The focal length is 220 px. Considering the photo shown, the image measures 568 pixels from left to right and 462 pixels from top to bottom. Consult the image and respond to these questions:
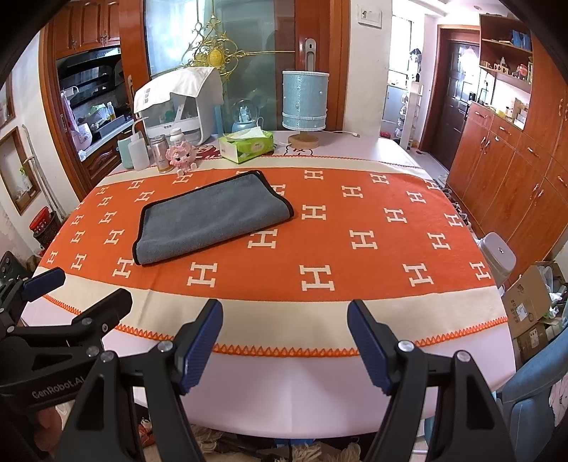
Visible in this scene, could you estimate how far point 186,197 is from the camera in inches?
17.44

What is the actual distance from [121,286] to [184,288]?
0.134 meters

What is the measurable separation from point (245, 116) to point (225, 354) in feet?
2.231

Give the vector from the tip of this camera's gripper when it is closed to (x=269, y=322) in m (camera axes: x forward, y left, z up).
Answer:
(0.138, 0.021, -0.063)

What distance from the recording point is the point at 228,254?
345 mm

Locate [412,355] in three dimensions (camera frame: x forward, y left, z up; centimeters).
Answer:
(7.1, -5.4, -4.7)

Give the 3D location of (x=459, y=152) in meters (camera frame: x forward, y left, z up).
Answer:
(1.467, -1.714, 0.897)

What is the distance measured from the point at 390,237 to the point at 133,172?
78.9 cm

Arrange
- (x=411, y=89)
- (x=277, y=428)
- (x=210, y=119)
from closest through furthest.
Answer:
(x=277, y=428) → (x=210, y=119) → (x=411, y=89)

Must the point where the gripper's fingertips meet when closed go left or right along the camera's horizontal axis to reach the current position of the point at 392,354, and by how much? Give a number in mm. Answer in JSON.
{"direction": "right", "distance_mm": 44}

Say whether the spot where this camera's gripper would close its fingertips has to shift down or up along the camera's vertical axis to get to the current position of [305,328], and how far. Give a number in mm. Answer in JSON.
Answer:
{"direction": "down", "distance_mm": 70}

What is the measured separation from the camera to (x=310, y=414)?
18.7 centimetres

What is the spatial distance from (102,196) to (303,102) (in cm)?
68.4

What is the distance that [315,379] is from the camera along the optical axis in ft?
0.710

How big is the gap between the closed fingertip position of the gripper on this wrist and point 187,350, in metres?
0.067

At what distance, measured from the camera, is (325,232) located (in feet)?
1.235

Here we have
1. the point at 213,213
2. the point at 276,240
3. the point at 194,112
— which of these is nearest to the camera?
the point at 276,240

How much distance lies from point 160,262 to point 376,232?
390 millimetres

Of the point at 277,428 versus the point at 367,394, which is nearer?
the point at 277,428

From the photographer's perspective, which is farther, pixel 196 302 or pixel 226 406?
pixel 196 302

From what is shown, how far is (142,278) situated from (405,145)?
10.878 ft

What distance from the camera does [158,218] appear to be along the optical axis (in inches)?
15.64

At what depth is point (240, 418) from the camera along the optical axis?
0.601 feet

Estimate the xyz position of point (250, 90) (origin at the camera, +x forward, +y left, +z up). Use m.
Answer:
(0.688, 0.135, 0.601)

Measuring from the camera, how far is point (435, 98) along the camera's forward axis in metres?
1.957

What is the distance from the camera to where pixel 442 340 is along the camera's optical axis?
0.228 meters
